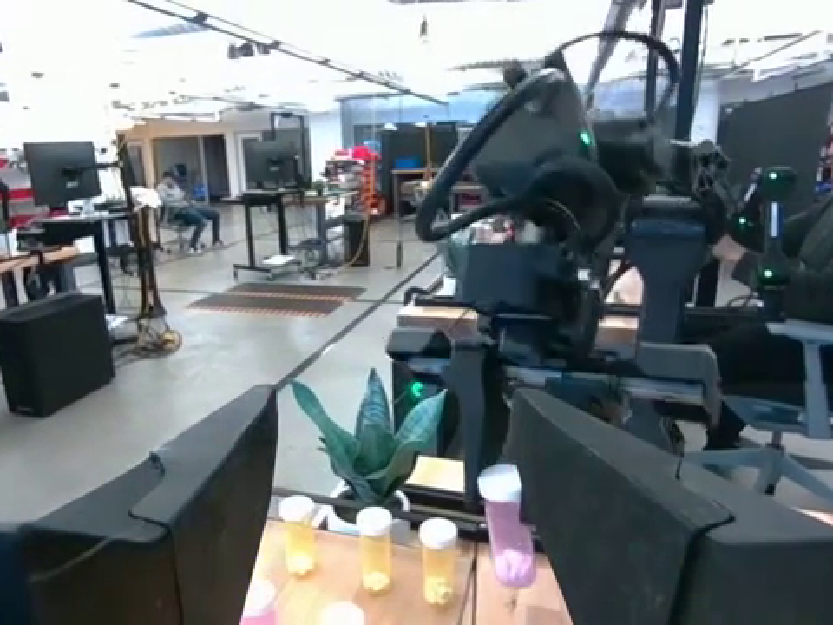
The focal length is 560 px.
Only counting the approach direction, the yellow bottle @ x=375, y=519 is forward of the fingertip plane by 25.8cm.
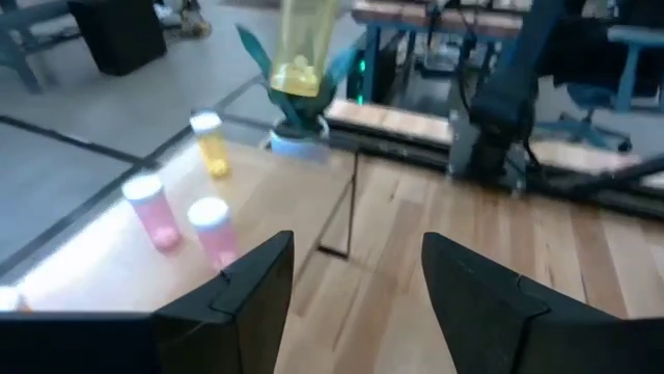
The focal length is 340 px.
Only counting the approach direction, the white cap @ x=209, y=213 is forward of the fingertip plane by 11.6cm.
